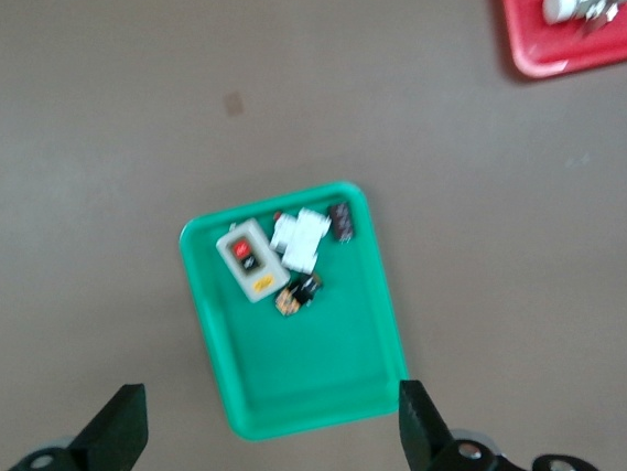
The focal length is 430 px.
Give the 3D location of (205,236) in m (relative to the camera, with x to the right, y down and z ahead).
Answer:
(-0.154, 0.001, 0.604)

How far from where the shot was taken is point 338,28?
0.570 m

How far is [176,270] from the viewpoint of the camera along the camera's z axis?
2.034 ft

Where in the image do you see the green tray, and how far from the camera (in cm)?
(309, 367), 63.0 cm

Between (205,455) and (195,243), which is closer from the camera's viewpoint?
(195,243)

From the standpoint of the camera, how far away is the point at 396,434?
2.104ft

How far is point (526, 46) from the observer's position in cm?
56.0

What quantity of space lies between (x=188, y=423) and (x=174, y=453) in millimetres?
58

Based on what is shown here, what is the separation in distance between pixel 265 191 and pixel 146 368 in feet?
1.068

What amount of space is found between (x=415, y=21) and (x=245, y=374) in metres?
0.551

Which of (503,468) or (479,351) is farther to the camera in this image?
(479,351)

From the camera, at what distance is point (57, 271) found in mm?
626

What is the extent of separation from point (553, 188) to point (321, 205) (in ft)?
1.047

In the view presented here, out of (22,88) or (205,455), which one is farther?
(205,455)

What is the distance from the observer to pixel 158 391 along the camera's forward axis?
0.645 m

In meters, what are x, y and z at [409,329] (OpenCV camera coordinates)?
(0.137, 0.135, 0.620)

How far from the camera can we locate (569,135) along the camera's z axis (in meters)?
0.579

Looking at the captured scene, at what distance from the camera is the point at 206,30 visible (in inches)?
22.65
